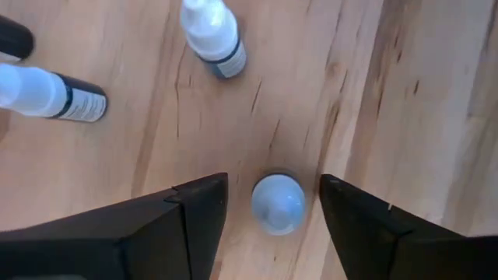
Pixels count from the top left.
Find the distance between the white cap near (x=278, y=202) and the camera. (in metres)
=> It's roughly 0.091 metres from the lens.
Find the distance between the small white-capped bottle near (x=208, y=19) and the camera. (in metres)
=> It's roughly 0.072 metres from the lens.
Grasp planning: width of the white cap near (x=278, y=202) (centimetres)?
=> The white cap near (x=278, y=202): about 1.9 centimetres.
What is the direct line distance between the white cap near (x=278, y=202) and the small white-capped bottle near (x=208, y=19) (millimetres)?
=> The distance is about 64 millimetres.
